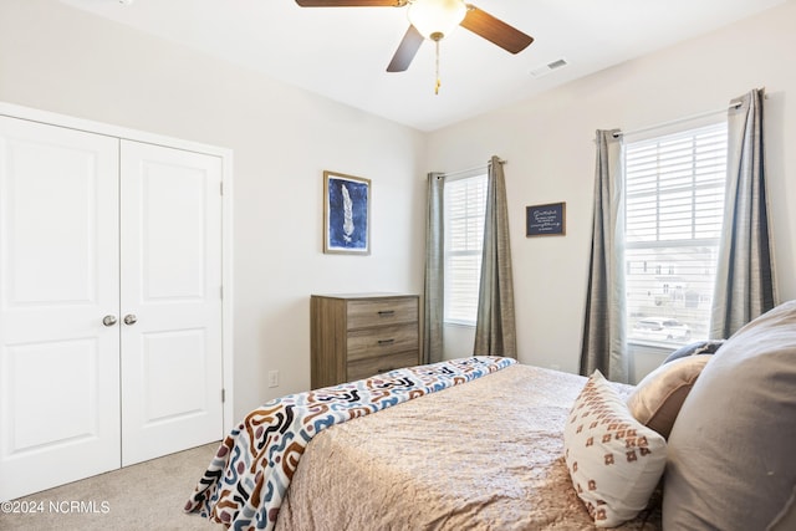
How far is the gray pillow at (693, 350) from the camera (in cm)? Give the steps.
Opposite edges: (663, 364), (723, 341)
Real size ≈ 26.4 cm
Size in the image = √((723 - 663)² + (364 - 341)²) = 64 px
Focal length ≈ 400 px
Distance from the camera = focal length · real size / size in the image = 400 · 26.4 / 64 = 165.0 cm
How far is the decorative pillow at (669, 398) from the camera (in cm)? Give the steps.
Opposite edges: (710, 354), (664, 437)
Real size ≈ 25.1 cm
Size in the image = √((710 - 664)² + (437 - 354)²) = 95 px
Distance from the camera = focal length · real size / size in the image = 400 · 25.1 / 95 = 105.7 cm
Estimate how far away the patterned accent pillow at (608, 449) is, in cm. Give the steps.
Opposite edges: (596, 370), (596, 528)
Real size ≈ 34.4 cm
Size in the image = 528 - 370 = 158 px
Distance from the camera = focal length · real size / size in the image = 400 · 34.4 / 158 = 87.1 cm
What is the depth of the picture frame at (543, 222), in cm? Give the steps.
Opposite edges: (525, 219), (565, 219)
Real size ≈ 32.7 cm
Size in the image = 565 - 525 = 40 px
Distance from the camera = focal length · real size / size in the image = 400 · 32.7 / 40 = 327.0 cm
